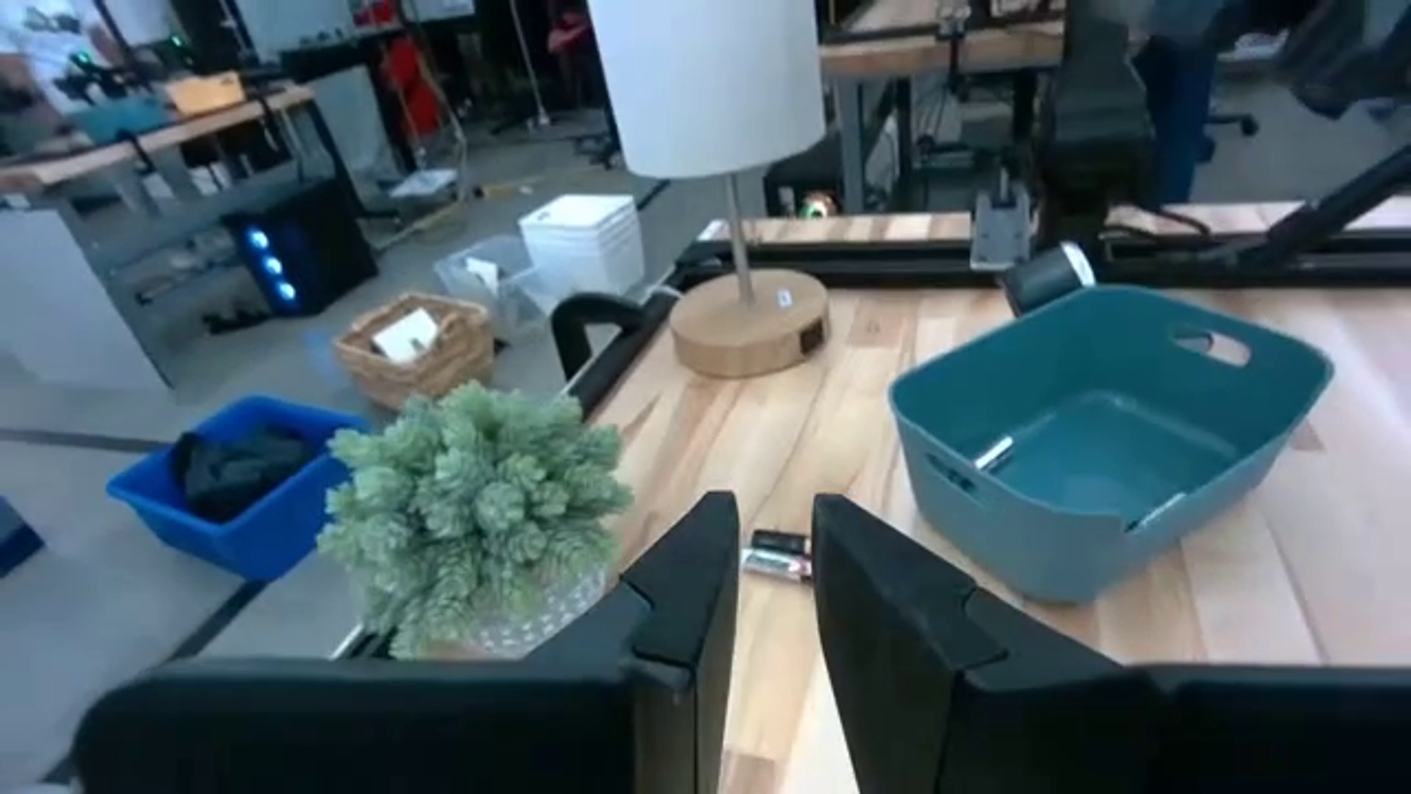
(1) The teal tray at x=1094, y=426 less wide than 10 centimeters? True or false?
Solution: false
